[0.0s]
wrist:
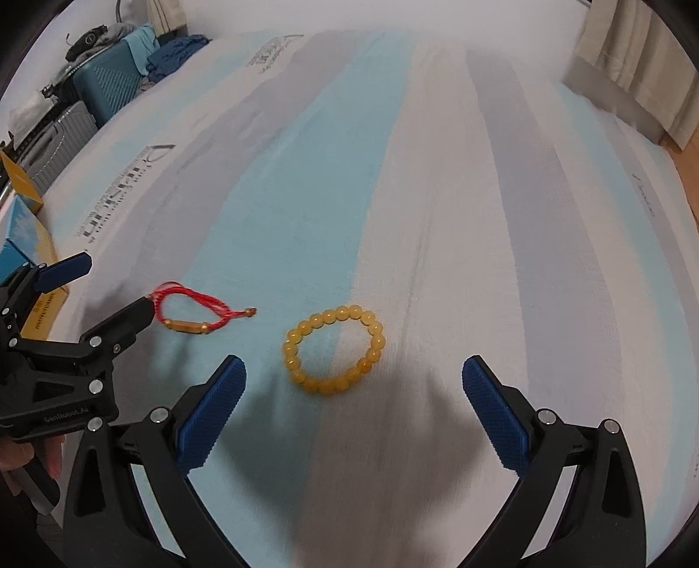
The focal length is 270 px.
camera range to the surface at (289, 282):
8.0 in
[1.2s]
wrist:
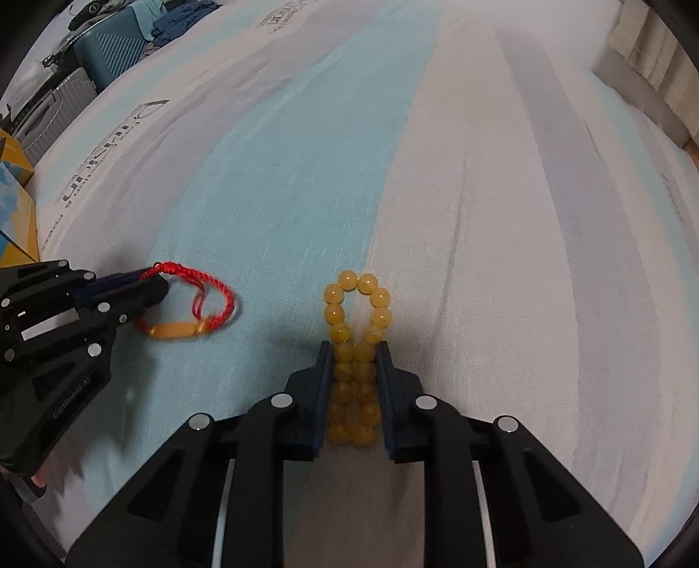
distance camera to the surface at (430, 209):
6.5 in
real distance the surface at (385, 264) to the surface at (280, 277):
2.3 in
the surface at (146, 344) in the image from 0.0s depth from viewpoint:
6.6 in
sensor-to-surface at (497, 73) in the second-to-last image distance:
18.5 in
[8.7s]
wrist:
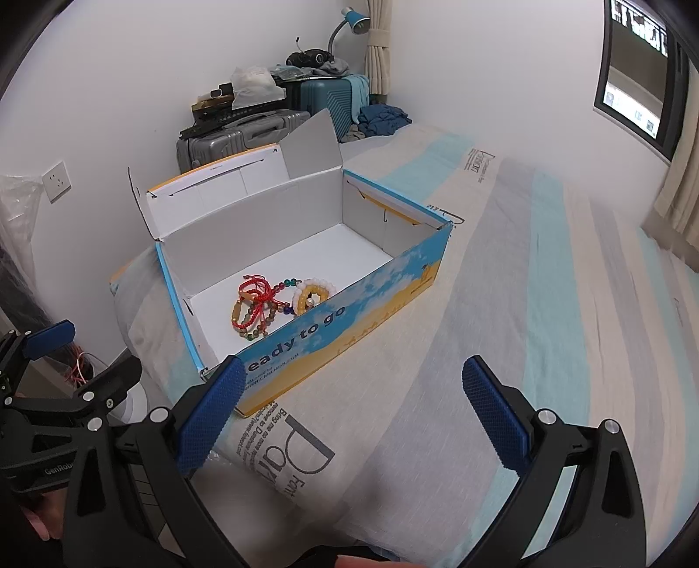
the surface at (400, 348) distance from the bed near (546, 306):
12.5 in
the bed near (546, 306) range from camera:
16.5 in
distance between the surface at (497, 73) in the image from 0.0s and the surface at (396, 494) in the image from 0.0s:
33.1 in
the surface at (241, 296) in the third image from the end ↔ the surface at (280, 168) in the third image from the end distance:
6.2 in
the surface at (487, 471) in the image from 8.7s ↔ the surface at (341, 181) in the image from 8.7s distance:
19.8 in
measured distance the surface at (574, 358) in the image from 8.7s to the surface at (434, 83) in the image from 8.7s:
47.8 in
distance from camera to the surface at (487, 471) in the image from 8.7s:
9.0 in
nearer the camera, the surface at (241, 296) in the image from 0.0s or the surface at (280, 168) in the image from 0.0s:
the surface at (241, 296) in the image from 0.0s
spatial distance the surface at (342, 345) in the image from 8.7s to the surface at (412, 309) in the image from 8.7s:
4.9 in
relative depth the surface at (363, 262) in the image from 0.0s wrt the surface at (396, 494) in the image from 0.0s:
3.3 in
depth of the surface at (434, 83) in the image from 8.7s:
37.2 in
